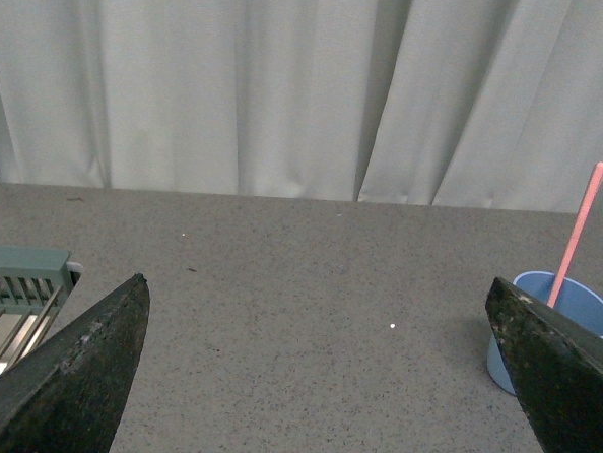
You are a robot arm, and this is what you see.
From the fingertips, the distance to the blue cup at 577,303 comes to 38 centimeters.
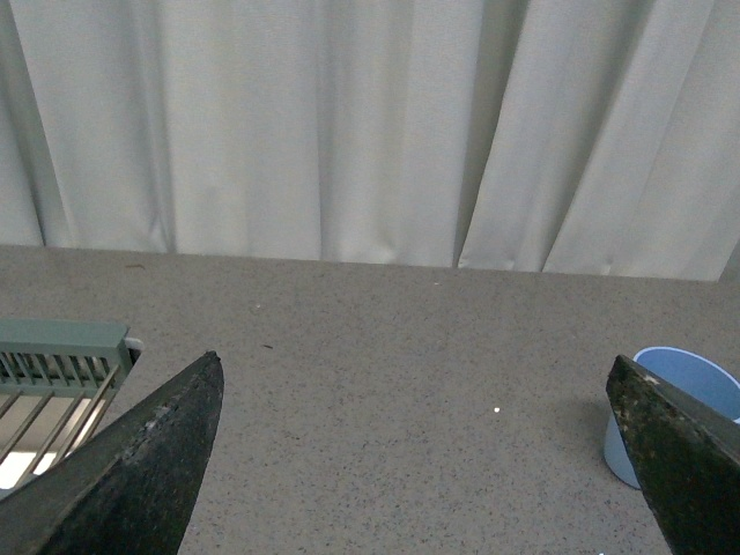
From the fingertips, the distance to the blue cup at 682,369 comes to 38 centimeters.
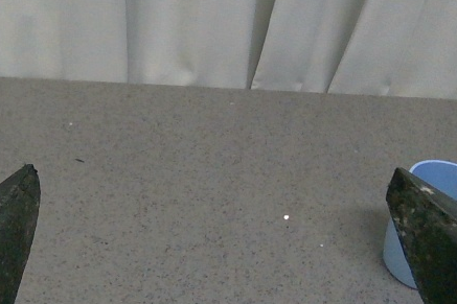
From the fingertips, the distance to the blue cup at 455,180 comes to 38 centimeters.
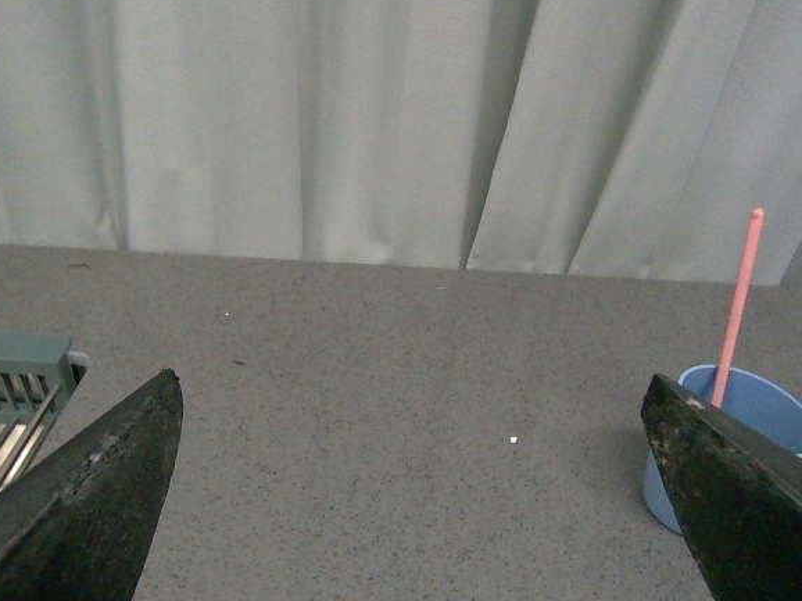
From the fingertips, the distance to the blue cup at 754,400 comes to 38 centimeters.
